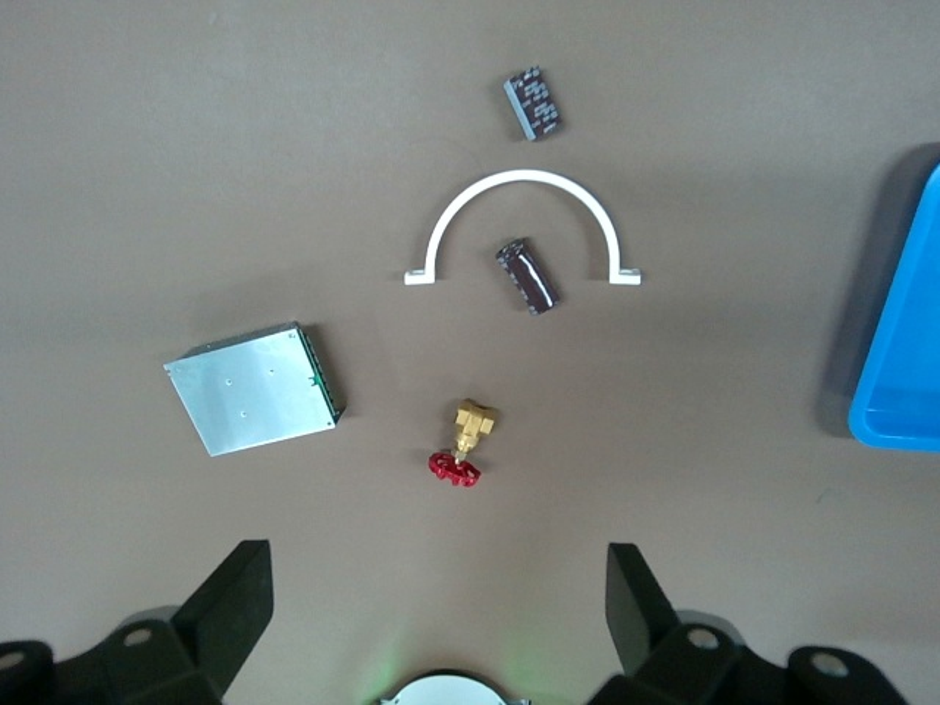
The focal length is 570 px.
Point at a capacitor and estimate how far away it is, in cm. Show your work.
Position in the image: (535, 103)
Edge pixels: (519, 72), (546, 134)
Apparent size = sqrt((546 - 519)^2 + (134 - 72)^2) = 68 px
Physical size: about 4.8 cm
Distance from the camera = focal length * physical size / apparent size = 570 * 4.8 / 68 = 40.2 cm
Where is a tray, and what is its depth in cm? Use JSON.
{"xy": [899, 367], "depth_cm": 51.4}
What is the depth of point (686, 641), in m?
0.104
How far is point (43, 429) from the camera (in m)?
0.574
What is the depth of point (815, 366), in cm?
52.0
